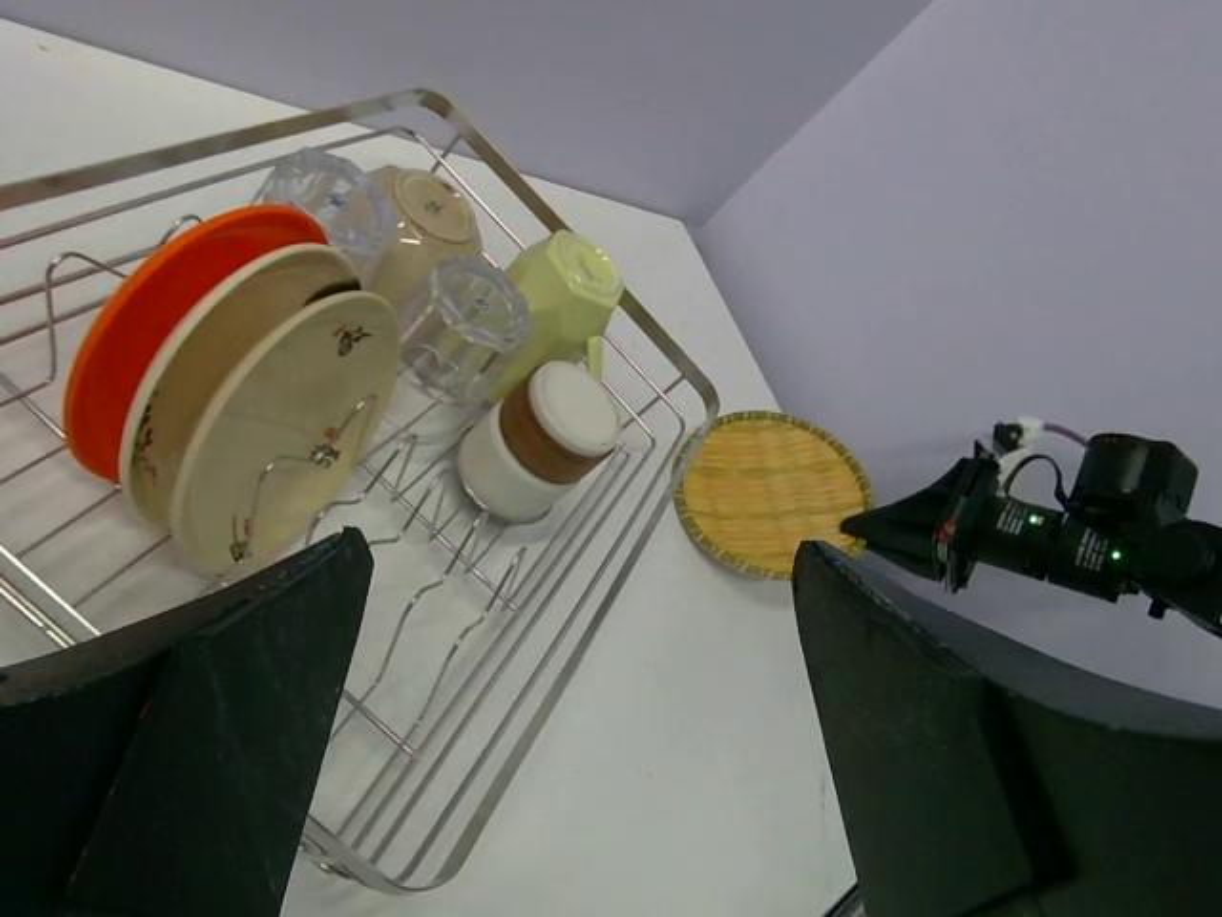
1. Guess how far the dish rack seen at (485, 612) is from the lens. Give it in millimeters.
463 millimeters.
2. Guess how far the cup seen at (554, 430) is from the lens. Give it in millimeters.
425 millimeters.
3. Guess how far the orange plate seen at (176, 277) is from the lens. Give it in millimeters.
287 millimeters.
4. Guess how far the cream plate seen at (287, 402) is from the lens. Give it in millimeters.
354 millimeters.
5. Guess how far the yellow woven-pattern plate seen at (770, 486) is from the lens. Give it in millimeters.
693 millimeters.
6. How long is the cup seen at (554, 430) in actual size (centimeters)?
10.7 centimeters.
